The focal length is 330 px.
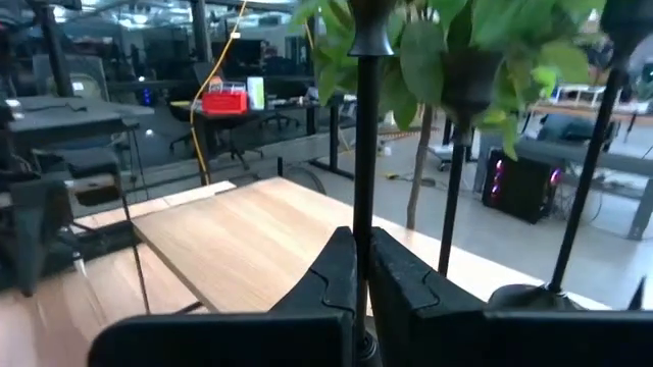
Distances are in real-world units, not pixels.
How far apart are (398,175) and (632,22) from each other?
3.313 m

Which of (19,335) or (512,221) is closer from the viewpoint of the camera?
(19,335)

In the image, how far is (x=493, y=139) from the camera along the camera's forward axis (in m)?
2.816

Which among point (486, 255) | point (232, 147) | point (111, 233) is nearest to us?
point (111, 233)

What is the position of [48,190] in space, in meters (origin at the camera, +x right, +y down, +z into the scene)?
(-0.219, 0.005, 0.251)

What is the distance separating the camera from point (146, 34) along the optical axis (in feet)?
11.225

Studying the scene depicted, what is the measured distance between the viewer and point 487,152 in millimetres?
2884

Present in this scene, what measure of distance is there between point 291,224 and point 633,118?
275.2 cm

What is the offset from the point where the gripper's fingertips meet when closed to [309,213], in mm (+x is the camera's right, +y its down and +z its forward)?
(-37, 15, 261)

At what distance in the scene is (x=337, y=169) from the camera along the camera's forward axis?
3442 mm

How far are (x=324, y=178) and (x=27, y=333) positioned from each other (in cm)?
292.6

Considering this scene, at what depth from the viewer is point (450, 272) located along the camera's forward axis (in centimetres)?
27.2

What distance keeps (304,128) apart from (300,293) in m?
4.614

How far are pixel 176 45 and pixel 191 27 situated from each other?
258 mm

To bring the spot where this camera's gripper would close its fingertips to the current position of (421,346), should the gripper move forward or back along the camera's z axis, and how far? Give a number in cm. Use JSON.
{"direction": "back", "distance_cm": 5.4}

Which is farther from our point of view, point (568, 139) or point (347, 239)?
point (568, 139)

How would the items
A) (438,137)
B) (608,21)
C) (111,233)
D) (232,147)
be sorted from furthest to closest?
1. (438,137)
2. (232,147)
3. (111,233)
4. (608,21)

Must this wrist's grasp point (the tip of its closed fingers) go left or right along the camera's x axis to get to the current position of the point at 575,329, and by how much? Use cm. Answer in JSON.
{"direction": "right", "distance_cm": 1.6}

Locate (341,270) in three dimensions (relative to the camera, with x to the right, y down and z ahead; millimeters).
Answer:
(2, 20, 74)

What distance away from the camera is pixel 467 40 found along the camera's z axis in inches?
7.17

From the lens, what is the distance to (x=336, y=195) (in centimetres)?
292.6

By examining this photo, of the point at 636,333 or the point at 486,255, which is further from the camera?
the point at 486,255

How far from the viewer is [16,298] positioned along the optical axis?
0.442 metres

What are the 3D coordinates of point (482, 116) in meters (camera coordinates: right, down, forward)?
(0.075, -0.034, 0.166)

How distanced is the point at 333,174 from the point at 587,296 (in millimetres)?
2267

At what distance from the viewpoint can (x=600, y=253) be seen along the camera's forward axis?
2.127m

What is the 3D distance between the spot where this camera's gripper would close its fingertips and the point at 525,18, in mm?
168
